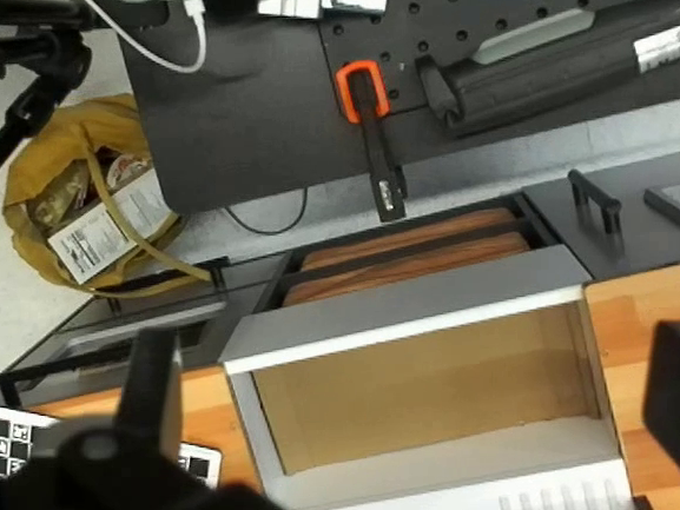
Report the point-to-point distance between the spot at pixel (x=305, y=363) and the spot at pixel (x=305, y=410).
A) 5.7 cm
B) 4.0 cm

A)

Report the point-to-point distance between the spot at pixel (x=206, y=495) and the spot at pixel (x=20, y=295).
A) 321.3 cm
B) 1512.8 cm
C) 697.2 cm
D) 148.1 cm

D)

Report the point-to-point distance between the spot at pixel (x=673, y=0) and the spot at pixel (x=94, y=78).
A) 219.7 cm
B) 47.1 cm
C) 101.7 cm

C)

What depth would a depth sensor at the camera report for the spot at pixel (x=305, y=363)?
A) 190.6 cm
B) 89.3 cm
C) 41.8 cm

B)

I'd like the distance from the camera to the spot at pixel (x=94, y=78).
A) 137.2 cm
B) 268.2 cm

A)

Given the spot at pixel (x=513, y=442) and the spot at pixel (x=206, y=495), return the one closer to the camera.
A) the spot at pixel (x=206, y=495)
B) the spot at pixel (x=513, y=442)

A)

